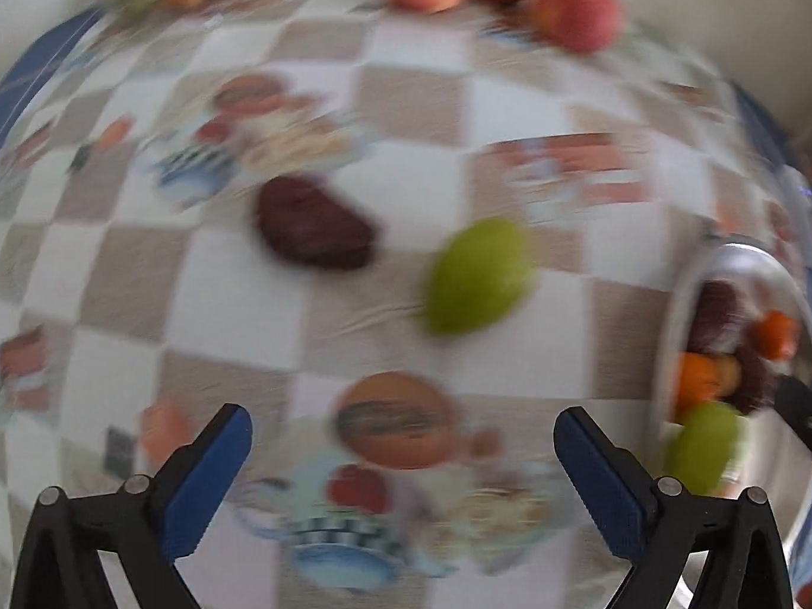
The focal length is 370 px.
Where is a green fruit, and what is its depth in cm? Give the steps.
Position in the image: (484, 271)
Endpoints: (427, 287), (531, 263)
Apparent span = √((531 − 427)² + (287 − 263)²) = 107 px
Physical span ≈ 4.0 cm
Depth = focal length × physical span / apparent span = 370 × 4.0 / 107 = 13.8 cm
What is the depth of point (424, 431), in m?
0.140
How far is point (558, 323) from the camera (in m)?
0.157
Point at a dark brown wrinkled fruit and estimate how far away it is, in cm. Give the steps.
Position in the image: (309, 228)
Endpoints: (289, 261), (333, 198)
Apparent span = √((333 − 289)² + (261 − 198)²) = 77 px
Physical span ≈ 3.0 cm
Depth = focal length × physical span / apparent span = 370 × 3.0 / 77 = 14.4 cm
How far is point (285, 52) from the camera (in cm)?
19.4
